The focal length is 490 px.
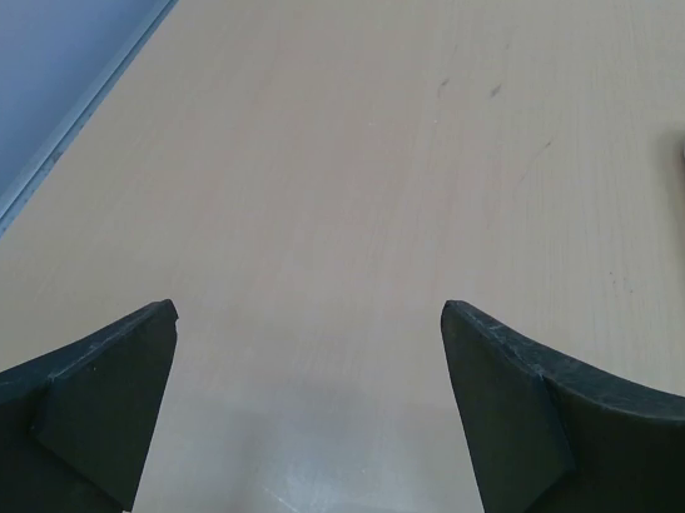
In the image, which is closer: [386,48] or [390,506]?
[390,506]

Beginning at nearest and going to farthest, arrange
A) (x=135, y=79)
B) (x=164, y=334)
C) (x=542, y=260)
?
(x=164, y=334) → (x=542, y=260) → (x=135, y=79)

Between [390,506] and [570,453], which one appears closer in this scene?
[570,453]

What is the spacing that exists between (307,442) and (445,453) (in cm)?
5.7

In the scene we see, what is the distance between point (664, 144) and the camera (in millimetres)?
297

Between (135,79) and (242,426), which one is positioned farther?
(135,79)

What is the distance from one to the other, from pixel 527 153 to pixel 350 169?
10.6 centimetres

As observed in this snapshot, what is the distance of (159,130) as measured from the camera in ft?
1.00

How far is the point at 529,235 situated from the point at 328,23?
0.22 metres

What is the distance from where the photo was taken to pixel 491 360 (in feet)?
0.36

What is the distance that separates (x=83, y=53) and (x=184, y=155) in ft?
0.50

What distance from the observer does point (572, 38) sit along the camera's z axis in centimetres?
35.4

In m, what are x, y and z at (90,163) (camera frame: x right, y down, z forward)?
(-0.152, -0.056, 0.290)

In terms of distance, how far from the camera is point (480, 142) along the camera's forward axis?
0.980ft

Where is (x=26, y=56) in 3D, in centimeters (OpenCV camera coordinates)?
(-21.1, -13.3, 31.8)

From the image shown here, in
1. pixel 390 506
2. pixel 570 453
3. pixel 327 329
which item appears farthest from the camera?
pixel 327 329

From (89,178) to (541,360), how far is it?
274 millimetres

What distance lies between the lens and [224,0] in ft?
1.26

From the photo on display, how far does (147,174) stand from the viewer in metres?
0.28

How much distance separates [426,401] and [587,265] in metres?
0.11

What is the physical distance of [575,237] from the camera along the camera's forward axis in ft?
0.86

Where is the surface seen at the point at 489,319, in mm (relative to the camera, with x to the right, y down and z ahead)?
(37, 16, 125)

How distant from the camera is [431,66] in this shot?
13.28 inches
